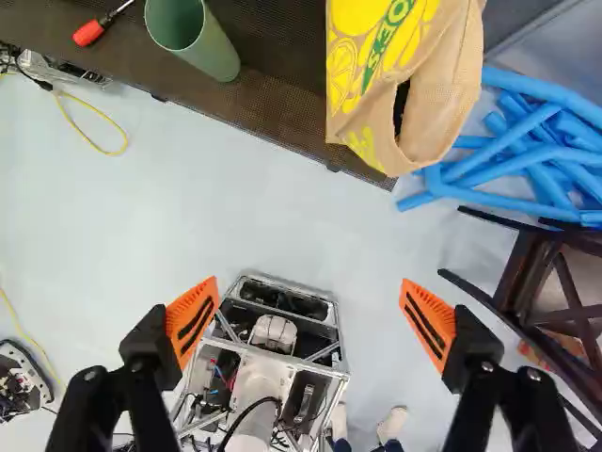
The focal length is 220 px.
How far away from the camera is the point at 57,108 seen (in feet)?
3.491

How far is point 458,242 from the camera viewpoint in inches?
47.28

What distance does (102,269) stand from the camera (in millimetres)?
1290

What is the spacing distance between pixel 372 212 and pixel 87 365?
6.916ft

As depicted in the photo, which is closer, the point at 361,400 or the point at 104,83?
the point at 104,83

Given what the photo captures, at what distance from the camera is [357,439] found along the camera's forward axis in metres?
1.575

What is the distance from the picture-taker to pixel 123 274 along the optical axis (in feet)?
4.246

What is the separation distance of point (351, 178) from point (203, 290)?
106.6 centimetres

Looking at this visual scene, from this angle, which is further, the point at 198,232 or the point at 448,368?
the point at 198,232

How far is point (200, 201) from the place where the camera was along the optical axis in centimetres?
117.9

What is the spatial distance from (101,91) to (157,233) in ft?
2.362

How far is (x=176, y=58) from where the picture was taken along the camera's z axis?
17.79 inches

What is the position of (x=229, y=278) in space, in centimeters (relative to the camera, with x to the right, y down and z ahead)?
(-46.0, 24.9, 128.7)

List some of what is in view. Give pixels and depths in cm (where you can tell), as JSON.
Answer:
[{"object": "table", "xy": [268, 112], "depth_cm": 47.4}, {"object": "red-handled screwdriver", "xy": [89, 33], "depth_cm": 42.5}, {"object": "green cup", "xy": [193, 35]}]

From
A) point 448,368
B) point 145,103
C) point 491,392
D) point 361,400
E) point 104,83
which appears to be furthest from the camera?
point 361,400

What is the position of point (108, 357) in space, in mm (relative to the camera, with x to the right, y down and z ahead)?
(-1321, 806, 1447)

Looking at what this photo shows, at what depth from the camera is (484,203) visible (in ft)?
3.186

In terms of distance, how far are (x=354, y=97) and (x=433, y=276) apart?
3.891ft
